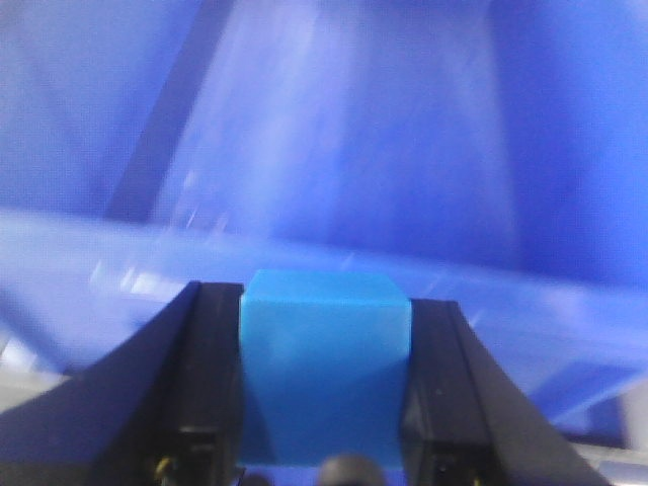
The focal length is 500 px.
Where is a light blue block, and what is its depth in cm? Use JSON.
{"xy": [325, 336], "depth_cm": 9.3}
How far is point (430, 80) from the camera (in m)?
0.48
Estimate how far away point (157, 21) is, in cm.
42.8
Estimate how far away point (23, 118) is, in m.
0.27
